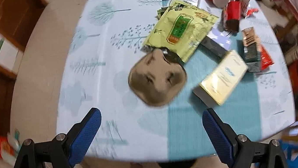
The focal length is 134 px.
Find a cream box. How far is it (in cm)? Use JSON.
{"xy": [222, 82], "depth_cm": 21.6}
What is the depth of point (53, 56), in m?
1.058
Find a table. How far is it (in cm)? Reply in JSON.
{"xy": [90, 78], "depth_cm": 26.9}
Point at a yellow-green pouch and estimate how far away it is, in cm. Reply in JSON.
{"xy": [182, 30], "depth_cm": 25.7}
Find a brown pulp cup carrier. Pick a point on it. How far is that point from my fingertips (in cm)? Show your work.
Where the fingertips would meet: pixel (150, 107), depth: about 13.1 cm
Brown pulp cup carrier: pixel (156, 79), depth: about 22.1 cm
Ahead = object depth - fingertip depth = 22.1 - 13.1 = 9.0 cm
Right of the fingertips: about 1.1 cm
Down from the fingertips: about -2.4 cm
Total distance = sqrt(ahead^2 + right^2 + down^2) = sqrt(9.0^2 + 1.1^2 + (-2.4)^2) = 9.4 cm
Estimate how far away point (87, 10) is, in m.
0.347
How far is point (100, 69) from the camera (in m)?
0.276
